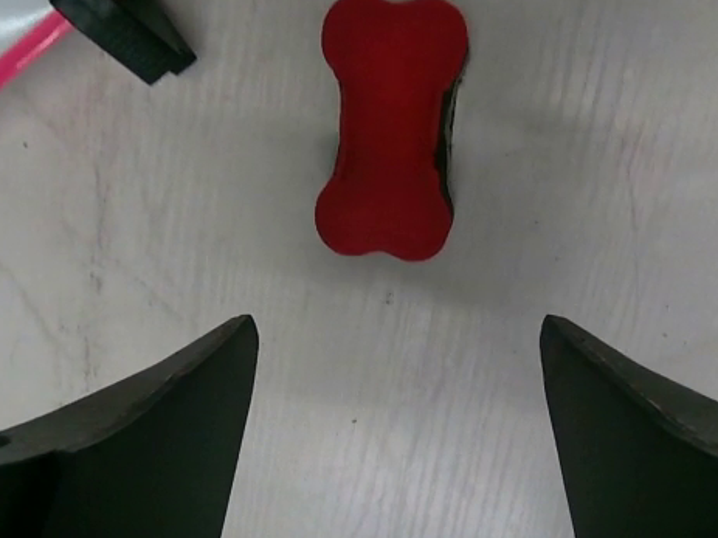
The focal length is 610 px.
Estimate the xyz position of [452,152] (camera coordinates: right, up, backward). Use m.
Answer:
(0.028, 0.035, -0.182)

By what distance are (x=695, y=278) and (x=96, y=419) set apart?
0.562 ft

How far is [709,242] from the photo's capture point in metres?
0.18

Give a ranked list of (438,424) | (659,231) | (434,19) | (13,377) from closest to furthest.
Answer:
(434,19) < (659,231) < (438,424) < (13,377)

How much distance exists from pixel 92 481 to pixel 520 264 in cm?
14.6

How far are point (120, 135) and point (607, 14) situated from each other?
15.3 cm

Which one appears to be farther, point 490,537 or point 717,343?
point 490,537

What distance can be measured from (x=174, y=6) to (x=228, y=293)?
92mm

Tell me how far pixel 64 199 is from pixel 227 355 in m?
0.12

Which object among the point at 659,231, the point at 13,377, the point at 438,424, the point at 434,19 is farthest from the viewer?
the point at 13,377

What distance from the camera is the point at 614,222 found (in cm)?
18.1

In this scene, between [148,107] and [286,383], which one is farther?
[286,383]

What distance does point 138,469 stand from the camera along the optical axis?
87 millimetres

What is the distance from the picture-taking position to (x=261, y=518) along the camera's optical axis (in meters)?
0.24

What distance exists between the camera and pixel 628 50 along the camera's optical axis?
165mm

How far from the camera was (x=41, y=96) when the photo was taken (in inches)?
7.93

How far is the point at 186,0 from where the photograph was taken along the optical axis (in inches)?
7.18

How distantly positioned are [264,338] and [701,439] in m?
0.16

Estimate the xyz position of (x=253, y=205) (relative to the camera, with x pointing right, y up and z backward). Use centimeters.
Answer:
(-3.4, 2.1, -20.0)

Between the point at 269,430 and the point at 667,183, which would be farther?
the point at 269,430

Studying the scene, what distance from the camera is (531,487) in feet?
0.70

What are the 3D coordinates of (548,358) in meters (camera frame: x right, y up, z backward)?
(0.046, -0.022, -0.145)

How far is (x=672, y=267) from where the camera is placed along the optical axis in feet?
0.60
